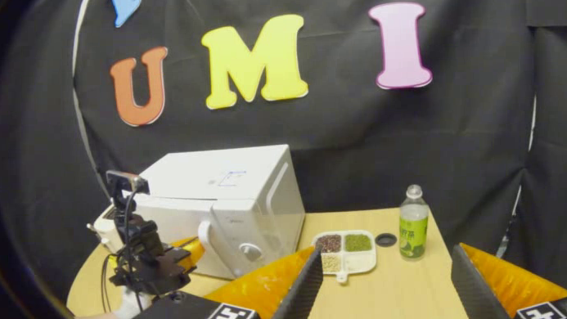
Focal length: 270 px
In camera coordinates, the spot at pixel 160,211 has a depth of 51.4 centimeters.
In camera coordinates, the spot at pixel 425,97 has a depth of 67.5 centimeters.
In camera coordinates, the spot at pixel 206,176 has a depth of 61.3 centimeters.
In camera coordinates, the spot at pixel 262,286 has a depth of 11.0 centimeters.
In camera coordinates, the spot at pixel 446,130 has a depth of 69.3 centimeters.
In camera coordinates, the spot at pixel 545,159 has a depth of 51.8 centimeters.
